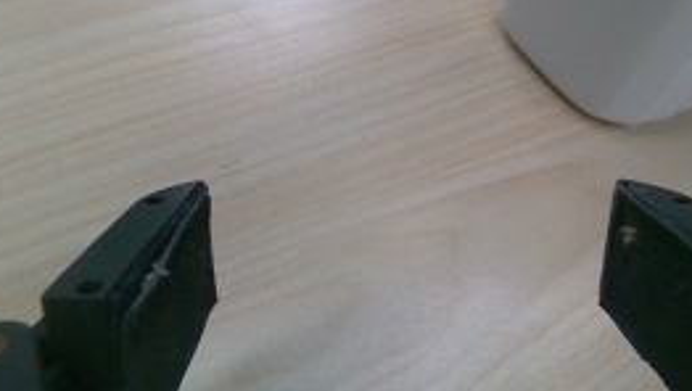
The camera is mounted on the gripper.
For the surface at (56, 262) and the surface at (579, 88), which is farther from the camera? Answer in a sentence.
Of the pair the surface at (56, 262) and the surface at (579, 88), the one farther out is the surface at (579, 88).

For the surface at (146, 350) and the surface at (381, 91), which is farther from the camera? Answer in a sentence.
Of the pair the surface at (146, 350) and the surface at (381, 91), the one farther out is the surface at (381, 91).

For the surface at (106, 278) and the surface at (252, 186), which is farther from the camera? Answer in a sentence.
Of the pair the surface at (106, 278) and the surface at (252, 186), the one farther out is the surface at (252, 186).

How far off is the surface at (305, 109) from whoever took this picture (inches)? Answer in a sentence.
From the lens, the surface at (305, 109) is about 7.1 inches away.

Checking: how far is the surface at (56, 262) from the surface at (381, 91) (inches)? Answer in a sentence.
The vector from the surface at (56, 262) to the surface at (381, 91) has a length of 4.2 inches.

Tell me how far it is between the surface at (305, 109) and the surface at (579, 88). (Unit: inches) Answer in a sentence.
The direct distance between the surface at (305, 109) and the surface at (579, 88) works out to 3.3 inches.

